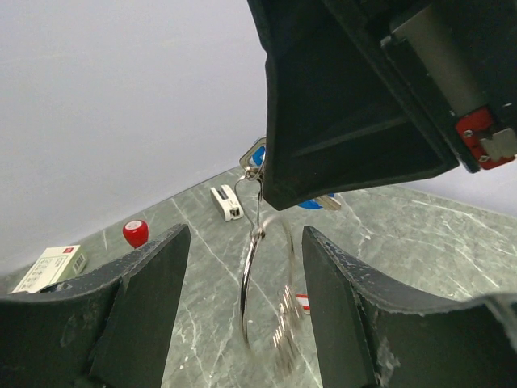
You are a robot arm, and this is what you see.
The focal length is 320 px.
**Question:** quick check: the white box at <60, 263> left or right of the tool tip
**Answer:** Left.

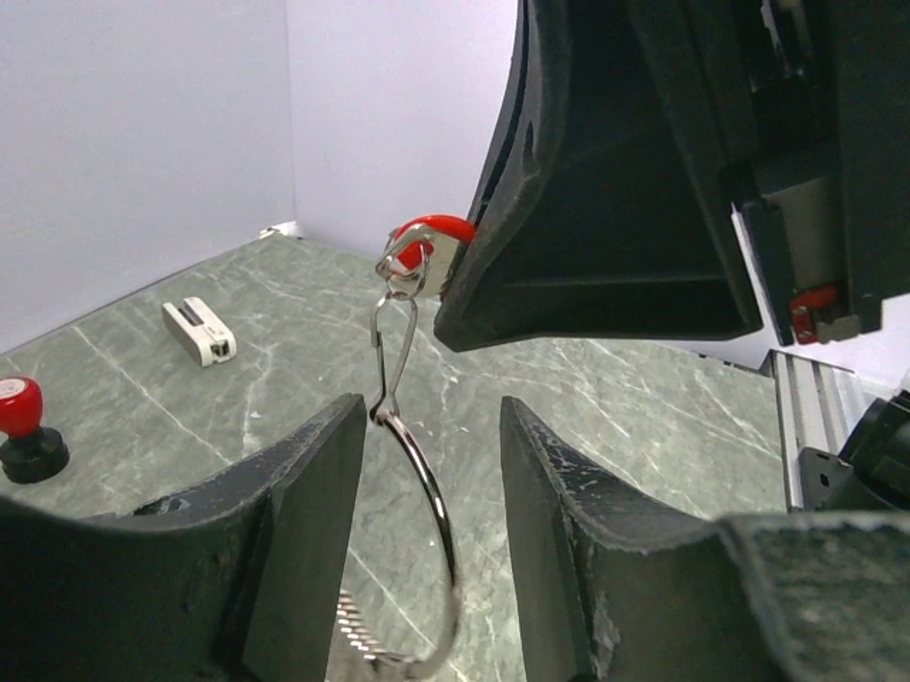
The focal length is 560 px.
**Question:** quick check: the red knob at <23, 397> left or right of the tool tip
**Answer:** Left.

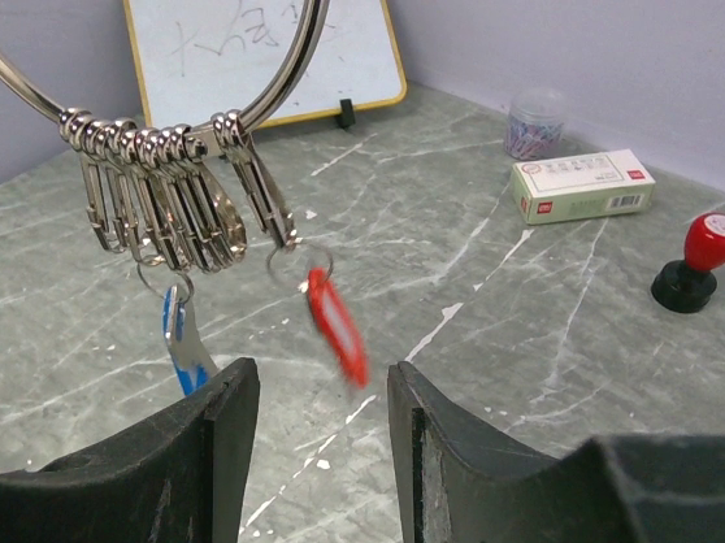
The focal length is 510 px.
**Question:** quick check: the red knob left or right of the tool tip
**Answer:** Right.

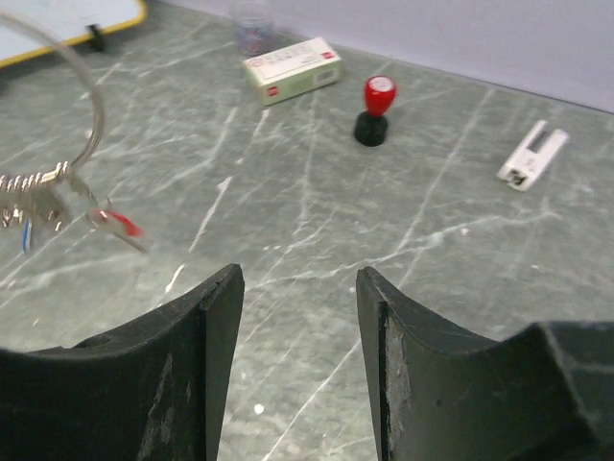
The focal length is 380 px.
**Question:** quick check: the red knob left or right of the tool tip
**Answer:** Right.

